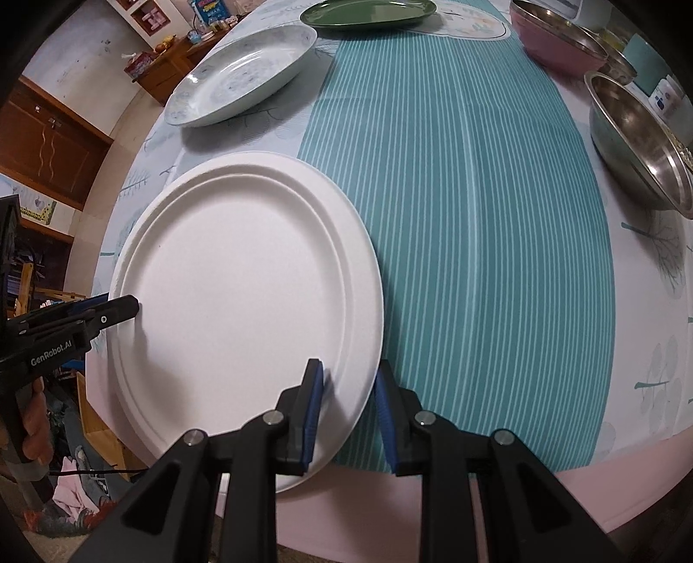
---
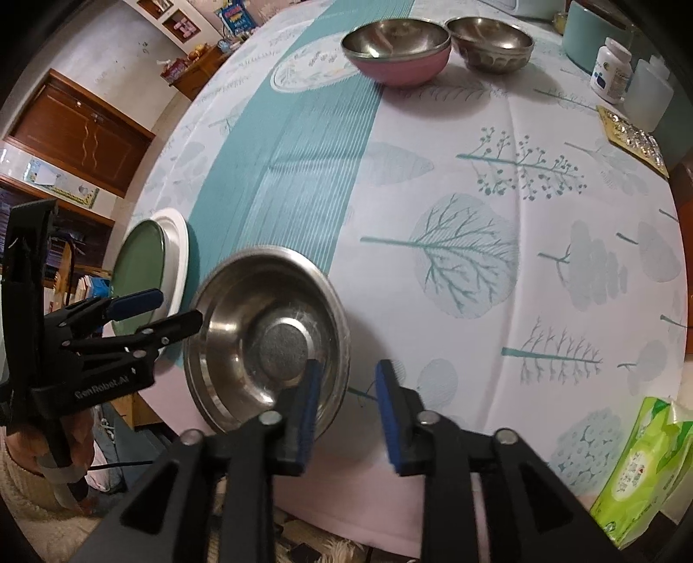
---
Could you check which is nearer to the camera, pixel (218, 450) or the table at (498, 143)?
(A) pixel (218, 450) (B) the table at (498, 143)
(A)
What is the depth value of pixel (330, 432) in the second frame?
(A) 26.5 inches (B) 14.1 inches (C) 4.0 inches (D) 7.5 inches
(D)
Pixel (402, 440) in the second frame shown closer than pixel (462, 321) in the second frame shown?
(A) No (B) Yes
(B)
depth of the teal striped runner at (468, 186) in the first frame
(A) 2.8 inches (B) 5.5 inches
(B)
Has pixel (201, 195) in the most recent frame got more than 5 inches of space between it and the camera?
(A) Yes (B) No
(A)
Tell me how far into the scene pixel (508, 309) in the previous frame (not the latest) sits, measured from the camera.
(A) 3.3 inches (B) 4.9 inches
(B)
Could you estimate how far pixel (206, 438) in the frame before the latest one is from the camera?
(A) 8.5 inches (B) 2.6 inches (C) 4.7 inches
(B)
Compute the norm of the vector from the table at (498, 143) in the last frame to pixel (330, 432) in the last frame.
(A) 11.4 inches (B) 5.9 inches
(A)
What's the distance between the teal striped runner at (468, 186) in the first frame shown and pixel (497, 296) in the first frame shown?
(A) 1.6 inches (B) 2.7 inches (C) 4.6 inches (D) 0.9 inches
(B)
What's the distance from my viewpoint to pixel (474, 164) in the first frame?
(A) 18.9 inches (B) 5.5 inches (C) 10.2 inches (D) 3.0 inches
(B)
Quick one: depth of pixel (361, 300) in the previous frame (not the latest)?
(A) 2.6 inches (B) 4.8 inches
(B)
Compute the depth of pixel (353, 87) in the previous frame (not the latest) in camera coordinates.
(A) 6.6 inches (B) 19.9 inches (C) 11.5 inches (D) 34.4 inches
(A)
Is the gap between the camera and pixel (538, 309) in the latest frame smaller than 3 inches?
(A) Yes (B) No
(B)
